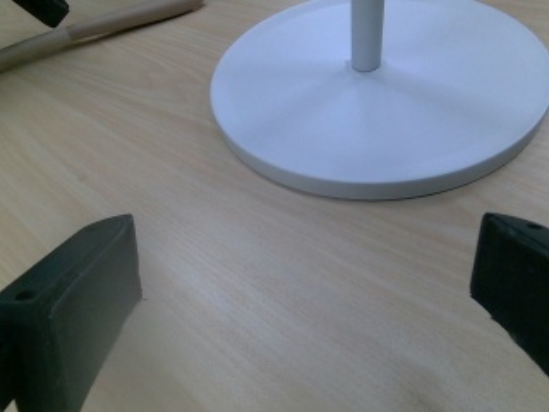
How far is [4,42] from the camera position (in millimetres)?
388

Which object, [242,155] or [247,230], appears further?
[242,155]

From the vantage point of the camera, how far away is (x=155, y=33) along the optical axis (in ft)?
1.11

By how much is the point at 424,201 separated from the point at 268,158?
82mm

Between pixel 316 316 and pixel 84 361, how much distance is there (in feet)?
0.34

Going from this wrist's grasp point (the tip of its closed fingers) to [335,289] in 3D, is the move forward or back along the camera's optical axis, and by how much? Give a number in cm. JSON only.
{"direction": "forward", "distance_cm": 4.9}

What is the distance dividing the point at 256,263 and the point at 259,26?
8.13 inches

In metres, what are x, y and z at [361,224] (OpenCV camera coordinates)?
(0.042, 0.009, 0.180)

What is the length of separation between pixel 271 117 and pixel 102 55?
0.20 metres

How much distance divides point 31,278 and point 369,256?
0.442 feet

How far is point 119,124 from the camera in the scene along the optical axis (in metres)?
0.26

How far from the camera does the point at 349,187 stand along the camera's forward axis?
0.18 metres

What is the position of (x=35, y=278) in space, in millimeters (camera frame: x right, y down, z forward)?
(-43, 13, 66)

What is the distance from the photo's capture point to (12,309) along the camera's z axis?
58 millimetres

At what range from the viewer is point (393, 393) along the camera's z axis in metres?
0.13

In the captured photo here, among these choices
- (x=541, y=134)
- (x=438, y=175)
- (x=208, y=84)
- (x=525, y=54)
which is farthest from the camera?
(x=208, y=84)

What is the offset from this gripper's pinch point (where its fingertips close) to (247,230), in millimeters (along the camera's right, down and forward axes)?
(-21, 6, 75)

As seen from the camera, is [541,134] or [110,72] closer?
[541,134]

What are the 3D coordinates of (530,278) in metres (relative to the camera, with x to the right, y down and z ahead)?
(0.052, 0.015, 0.076)

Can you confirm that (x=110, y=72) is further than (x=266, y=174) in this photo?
Yes

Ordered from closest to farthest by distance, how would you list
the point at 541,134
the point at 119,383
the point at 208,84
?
the point at 119,383, the point at 541,134, the point at 208,84

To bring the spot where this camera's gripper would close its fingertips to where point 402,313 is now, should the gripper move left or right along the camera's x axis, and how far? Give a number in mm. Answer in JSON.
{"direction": "right", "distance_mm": 44}

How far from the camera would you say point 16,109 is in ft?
0.97

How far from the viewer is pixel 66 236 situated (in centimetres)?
20.4

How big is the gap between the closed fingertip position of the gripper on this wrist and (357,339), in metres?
0.06

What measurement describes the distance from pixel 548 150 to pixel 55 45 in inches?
15.67

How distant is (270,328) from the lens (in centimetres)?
15.5
